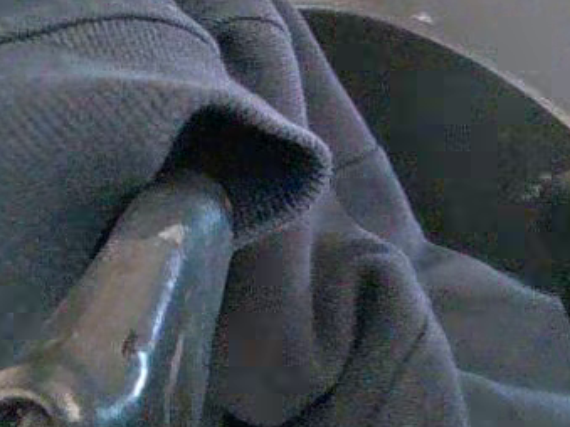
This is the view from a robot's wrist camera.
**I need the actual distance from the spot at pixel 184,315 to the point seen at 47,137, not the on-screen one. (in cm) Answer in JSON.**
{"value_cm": 3.4}

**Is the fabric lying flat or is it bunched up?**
The fabric is bunched up in folds.

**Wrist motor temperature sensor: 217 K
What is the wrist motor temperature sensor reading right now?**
The wrist motor temperature sensor reads 217 K.

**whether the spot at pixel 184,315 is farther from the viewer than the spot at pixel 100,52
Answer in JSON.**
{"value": false}

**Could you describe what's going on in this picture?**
Dark grey-blue fabric with ribbed parts and seams is bunched up across the view. A shiny, dark, rounded piece reaches in from the lower left, its tip against a fold of the cloth. Behind the fabric there is a dark area with a curved edge, and a paler grey surface beyond it.

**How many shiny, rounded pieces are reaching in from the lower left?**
There is one.

